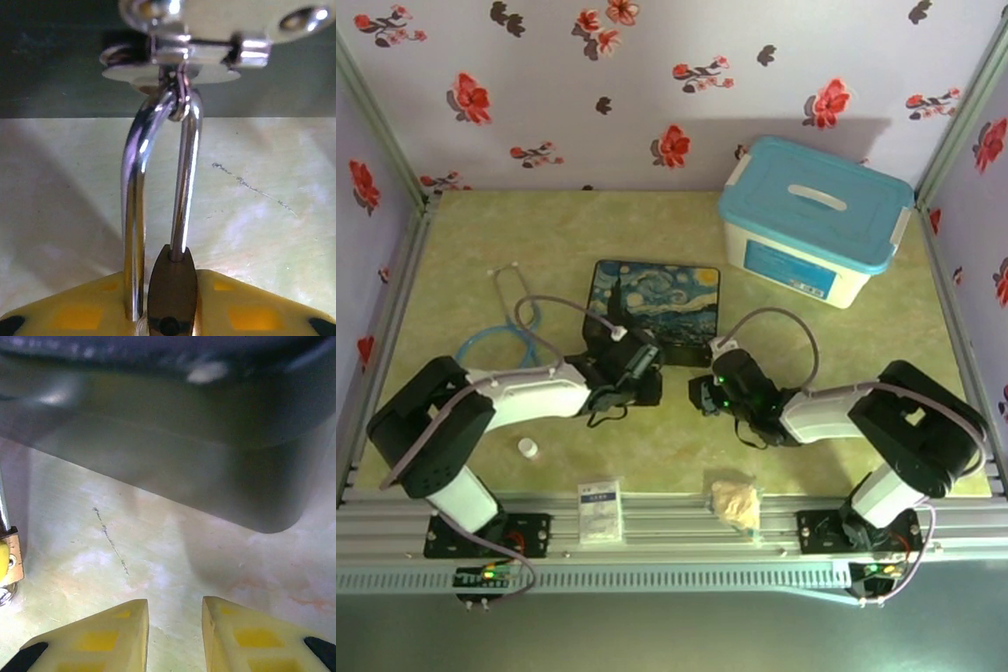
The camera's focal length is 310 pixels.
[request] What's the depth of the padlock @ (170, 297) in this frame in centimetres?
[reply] 7.7 centimetres.
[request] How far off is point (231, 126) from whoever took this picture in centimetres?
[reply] 11.7 centimetres.
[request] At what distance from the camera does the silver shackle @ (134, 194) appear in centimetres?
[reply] 5.9 centimetres.
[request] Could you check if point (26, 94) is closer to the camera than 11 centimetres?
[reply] Yes.
